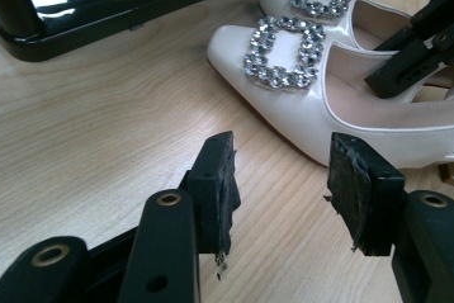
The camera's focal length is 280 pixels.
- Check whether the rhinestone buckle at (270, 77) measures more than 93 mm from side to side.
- no
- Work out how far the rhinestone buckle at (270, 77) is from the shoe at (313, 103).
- 28 mm
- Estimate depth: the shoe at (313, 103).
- 151 mm
